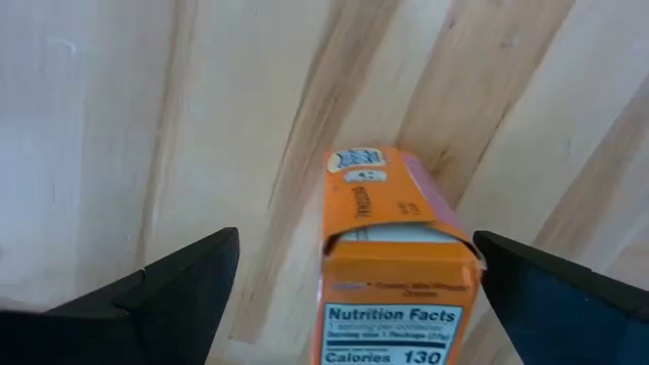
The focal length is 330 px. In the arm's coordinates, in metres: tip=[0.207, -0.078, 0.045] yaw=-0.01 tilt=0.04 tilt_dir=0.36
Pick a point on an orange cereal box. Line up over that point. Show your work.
Orange cereal box: pixel (402, 268)
Going straight down, the gripper lands at: (357, 242)
Error right in the picture ≈ 0.007 m
Error up in the picture ≈ 0.009 m (as if seen from straight overhead; perspective puts the point's pixel below the landing spot)
Picture right, in the arm's axes = (cos(yaw), sin(yaw)) = (cos(-0.01), sin(-0.01)) = (1.000, -0.010)
Picture up, in the arm's axes = (-sin(yaw), cos(yaw)) = (0.010, 1.000)
Move = error right × picture right + error up × picture up = 0.007 × (1.000, -0.010) + 0.009 × (0.010, 1.000) = (0.007, 0.009) m
Target = tip + move = (0.207, -0.078) + (0.007, 0.009) = (0.214, -0.069) m
Distance to move = √(0.007² + 0.009²) = 0.011 m
Lined up to begin with (within 0.02 m)? 0.011 < 0.02, so yes
